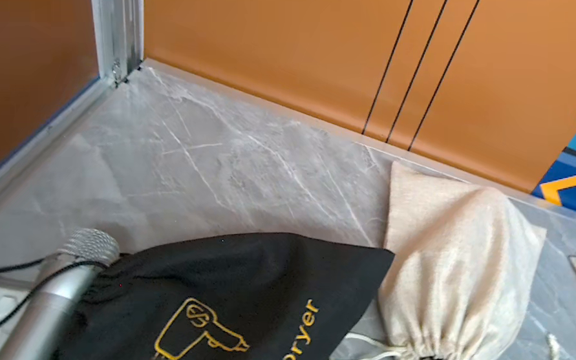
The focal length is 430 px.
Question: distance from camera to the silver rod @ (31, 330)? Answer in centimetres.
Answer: Roughly 35.0 centimetres

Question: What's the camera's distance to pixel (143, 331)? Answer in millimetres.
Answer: Roughly 329 millimetres

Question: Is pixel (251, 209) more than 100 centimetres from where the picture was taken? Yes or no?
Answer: No

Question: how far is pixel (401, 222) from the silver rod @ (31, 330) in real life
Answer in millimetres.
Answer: Roughly 321 millimetres

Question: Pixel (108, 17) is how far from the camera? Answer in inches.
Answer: Roughly 22.8 inches

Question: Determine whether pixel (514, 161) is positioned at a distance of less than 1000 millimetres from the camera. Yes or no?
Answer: Yes

